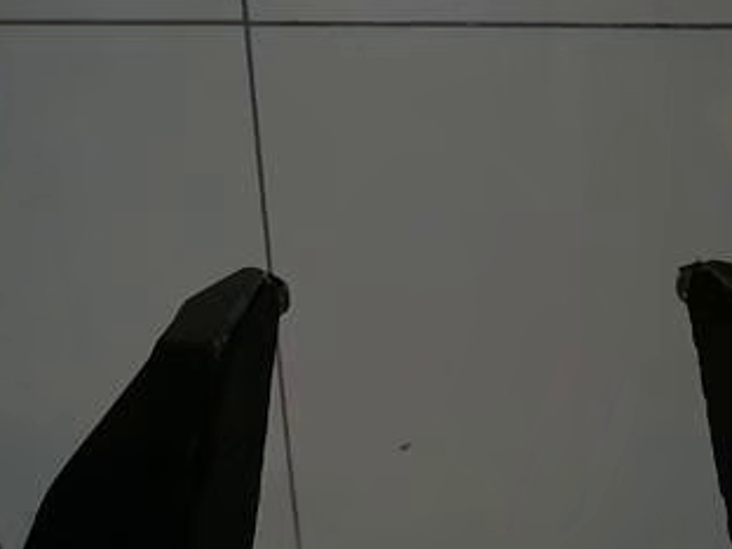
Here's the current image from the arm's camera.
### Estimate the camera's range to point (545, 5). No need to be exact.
607 mm

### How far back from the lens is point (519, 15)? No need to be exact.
614 mm

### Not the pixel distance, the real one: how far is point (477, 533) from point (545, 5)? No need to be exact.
466 mm

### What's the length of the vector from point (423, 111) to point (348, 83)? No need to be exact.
55 mm

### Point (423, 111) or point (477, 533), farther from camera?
point (477, 533)

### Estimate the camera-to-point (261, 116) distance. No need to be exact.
677 mm

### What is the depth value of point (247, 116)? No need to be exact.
678 mm

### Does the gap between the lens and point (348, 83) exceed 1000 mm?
no

